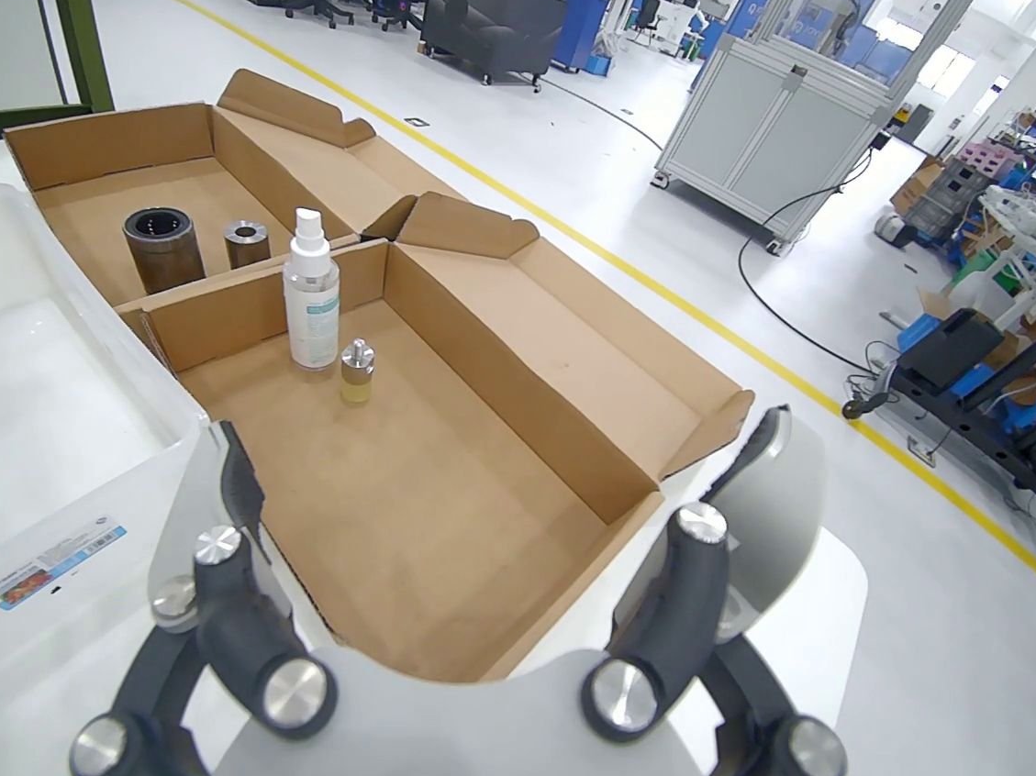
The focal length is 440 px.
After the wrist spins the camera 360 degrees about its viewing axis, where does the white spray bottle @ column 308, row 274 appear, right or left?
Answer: left
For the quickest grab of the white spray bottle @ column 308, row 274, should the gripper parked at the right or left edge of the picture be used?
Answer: left
